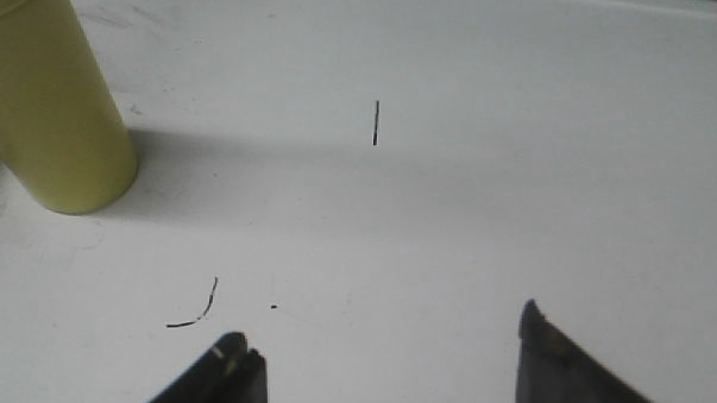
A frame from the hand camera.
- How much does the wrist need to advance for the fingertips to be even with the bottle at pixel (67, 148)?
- 18.8cm
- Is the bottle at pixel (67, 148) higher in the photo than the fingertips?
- yes
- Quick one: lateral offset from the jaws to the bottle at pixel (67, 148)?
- left 15.9cm
